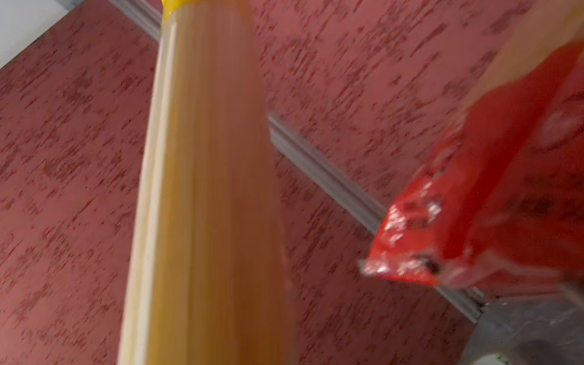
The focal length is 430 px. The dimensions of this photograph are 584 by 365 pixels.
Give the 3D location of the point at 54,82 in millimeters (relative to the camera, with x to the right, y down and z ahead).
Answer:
(-454, -179, 736)

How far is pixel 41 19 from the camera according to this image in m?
0.769

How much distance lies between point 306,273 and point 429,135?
31.2cm

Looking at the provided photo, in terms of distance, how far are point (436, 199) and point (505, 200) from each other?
0.174ft

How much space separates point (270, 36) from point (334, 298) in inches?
17.62

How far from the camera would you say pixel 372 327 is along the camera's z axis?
83.3cm

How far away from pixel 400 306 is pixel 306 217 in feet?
0.734

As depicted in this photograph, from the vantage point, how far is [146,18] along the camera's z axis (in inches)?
32.17

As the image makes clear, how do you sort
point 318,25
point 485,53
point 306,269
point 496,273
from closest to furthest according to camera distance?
point 496,273 < point 485,53 < point 318,25 < point 306,269

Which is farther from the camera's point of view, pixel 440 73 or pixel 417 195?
pixel 440 73

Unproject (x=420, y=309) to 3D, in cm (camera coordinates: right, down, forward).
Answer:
(22.1, 21.6, 87.7)

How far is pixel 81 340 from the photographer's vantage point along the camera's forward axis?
2.114 ft

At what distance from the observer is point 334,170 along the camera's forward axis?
0.862m

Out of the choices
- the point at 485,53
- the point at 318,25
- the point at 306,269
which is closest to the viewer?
the point at 485,53

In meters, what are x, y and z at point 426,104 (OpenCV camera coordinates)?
(0.169, -0.099, 0.624)

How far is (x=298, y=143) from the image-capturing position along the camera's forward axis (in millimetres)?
854

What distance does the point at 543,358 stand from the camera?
2.212 feet

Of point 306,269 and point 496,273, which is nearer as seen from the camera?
point 496,273

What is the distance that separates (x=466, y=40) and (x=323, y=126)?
0.303m

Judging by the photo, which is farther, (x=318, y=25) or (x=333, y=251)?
(x=333, y=251)

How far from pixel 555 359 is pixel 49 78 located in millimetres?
886

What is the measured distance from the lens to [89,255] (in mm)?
682

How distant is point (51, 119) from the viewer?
2.352ft
